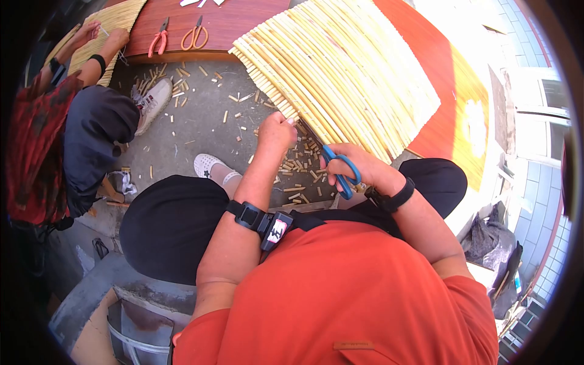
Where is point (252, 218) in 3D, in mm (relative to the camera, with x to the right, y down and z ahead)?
(-59, 66, 273)

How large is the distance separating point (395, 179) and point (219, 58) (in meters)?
0.648

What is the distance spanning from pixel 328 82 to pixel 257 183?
24.8 centimetres

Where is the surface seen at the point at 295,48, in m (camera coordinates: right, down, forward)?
(0.009, -0.264, 0.327)

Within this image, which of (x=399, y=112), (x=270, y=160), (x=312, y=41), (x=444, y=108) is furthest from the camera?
(x=444, y=108)

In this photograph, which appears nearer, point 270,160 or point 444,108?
point 270,160

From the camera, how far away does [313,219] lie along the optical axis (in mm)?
340

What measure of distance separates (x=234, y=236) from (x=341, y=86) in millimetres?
346

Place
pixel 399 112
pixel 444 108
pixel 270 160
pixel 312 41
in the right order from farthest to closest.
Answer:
pixel 444 108, pixel 399 112, pixel 312 41, pixel 270 160

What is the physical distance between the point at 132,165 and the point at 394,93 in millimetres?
899

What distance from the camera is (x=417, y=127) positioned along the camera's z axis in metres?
0.395

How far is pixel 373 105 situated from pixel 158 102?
647 millimetres

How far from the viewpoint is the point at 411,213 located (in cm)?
25.4

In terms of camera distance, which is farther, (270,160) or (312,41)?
(312,41)

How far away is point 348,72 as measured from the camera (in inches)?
13.59

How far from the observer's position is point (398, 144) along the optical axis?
1.273 ft

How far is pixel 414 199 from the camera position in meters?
0.254

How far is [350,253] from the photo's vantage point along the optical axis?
0.707ft

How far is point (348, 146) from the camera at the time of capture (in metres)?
0.305

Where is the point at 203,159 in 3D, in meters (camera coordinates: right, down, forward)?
(-0.283, -0.049, 0.555)

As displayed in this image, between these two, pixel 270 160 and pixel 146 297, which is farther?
pixel 146 297

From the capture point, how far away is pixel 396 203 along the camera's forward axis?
0.882 feet

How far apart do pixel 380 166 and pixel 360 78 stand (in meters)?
0.214
